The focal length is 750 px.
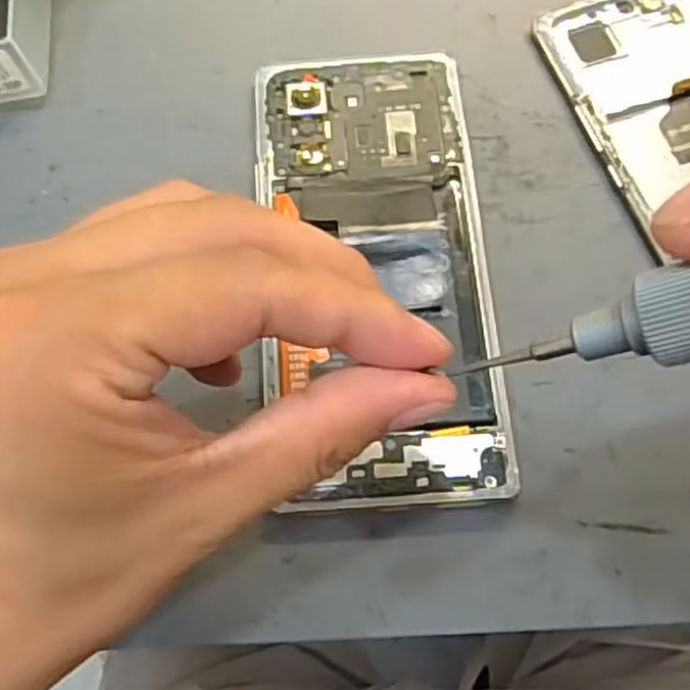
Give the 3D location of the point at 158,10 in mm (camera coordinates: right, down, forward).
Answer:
(-73, -130, 290)

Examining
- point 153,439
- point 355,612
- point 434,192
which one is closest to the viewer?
point 153,439

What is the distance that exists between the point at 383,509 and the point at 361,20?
7.32 inches

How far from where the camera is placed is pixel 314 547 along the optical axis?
0.704 feet

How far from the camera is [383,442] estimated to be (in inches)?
8.60

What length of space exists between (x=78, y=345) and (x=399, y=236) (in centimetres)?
13.5

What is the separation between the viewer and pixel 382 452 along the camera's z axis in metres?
0.217

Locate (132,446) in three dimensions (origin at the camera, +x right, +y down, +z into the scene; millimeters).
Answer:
(-35, 17, 124)

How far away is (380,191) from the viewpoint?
246 millimetres

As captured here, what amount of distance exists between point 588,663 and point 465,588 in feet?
1.099

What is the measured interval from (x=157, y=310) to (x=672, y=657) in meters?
0.465

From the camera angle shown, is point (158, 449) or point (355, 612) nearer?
point (158, 449)

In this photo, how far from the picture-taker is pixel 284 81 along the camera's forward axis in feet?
0.875

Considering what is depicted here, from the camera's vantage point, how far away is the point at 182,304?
0.404 feet

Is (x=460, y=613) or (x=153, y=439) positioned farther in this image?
(x=460, y=613)

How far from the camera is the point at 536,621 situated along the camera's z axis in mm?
208

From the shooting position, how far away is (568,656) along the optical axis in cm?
50.8

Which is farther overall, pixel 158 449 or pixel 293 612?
pixel 293 612

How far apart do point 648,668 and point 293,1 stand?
0.432 m

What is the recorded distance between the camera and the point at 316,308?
136 millimetres

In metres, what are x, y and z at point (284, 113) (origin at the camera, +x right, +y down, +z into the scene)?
(-0.021, -0.081, 0.262)

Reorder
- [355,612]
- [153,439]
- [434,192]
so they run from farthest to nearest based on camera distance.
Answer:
[434,192]
[355,612]
[153,439]
